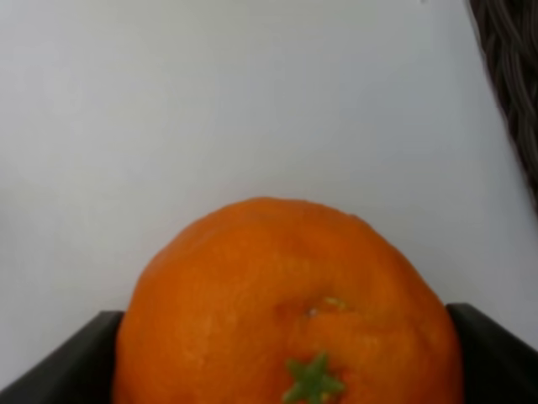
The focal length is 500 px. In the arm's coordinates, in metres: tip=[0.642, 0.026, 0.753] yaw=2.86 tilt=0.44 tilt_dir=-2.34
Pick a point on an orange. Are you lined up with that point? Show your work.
Orange: pixel (286, 303)
Spot straight below the gripper: (287, 335)
Offset right in the picture ~ -0.006 m
Offset up in the picture ~ 0.013 m
Picture right, in the arm's axes = (cos(yaw), sin(yaw)) = (cos(2.86), sin(2.86)) = (-0.961, 0.278)
Picture up, in the arm's axes = (-sin(yaw), cos(yaw)) = (-0.278, -0.961)
Move = offset right * picture right + offset up * picture up = -0.006 * (-0.961, 0.278) + 0.013 * (-0.278, -0.961) = (0.002, -0.014) m
Target = tip + move = (0.642, 0.026) + (0.002, -0.014) = (0.644, 0.012) m
Distance to move = sqrt(0.002**2 + (-0.014)**2) = 0.014 m
Lined up (within 0.02 m)? 0.014 < 0.02, so yes
